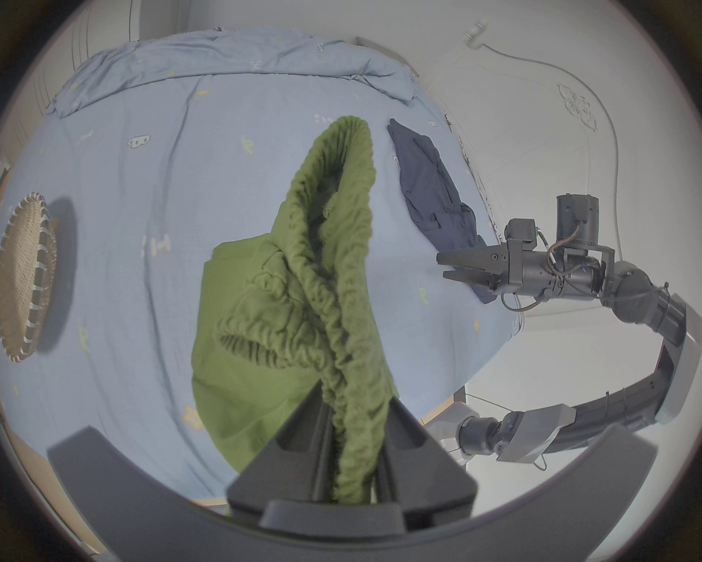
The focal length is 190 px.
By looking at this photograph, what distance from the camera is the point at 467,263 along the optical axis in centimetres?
16.9

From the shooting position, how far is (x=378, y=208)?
37.6 cm

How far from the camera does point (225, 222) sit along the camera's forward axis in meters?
0.24

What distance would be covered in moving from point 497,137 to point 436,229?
650 millimetres

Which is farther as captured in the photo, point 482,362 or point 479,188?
point 479,188

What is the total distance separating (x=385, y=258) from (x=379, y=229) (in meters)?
0.06

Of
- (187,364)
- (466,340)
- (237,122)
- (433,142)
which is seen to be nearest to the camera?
(187,364)

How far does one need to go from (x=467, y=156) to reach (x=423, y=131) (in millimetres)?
282

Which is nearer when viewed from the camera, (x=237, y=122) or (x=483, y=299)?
(x=237, y=122)

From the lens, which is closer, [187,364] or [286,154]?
[187,364]

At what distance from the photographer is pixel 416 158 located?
0.47 metres

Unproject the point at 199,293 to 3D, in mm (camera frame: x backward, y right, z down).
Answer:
(-213, -204, 17)

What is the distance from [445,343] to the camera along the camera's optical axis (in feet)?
1.26

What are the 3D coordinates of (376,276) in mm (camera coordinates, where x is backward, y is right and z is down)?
(-339, 46, -8)

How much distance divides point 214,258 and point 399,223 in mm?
351

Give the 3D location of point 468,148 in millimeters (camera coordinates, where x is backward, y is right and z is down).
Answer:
(-678, 548, -615)

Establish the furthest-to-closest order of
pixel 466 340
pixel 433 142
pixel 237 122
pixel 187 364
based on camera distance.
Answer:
pixel 433 142, pixel 466 340, pixel 237 122, pixel 187 364

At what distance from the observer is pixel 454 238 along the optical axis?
430 millimetres

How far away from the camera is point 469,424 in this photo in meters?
0.30

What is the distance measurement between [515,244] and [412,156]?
1.474ft

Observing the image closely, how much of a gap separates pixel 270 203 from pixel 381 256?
21.8cm

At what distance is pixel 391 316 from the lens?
0.34 metres

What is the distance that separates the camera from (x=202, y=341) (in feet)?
0.64
